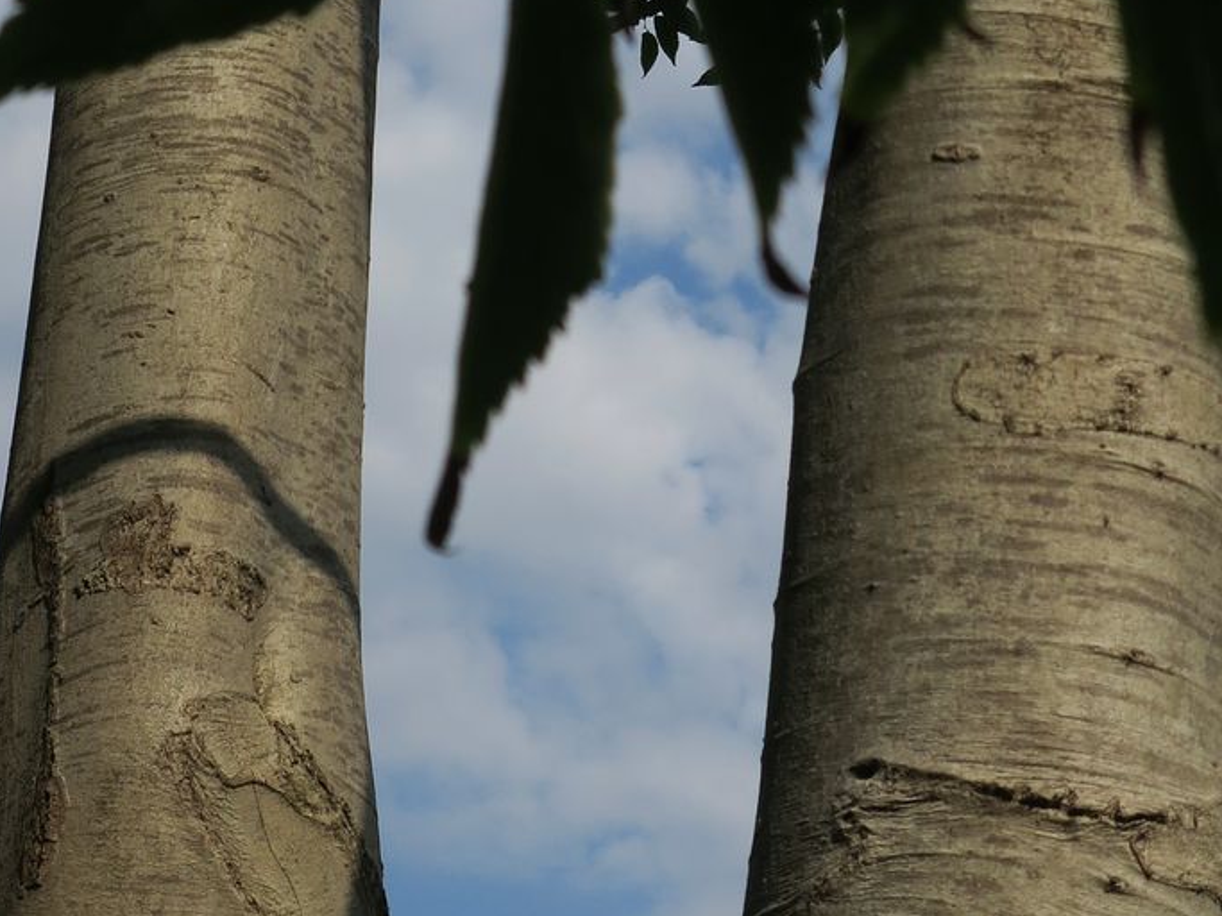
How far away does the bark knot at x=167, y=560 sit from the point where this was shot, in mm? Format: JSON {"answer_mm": 1944}
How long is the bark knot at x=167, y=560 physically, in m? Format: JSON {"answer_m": 0.095}
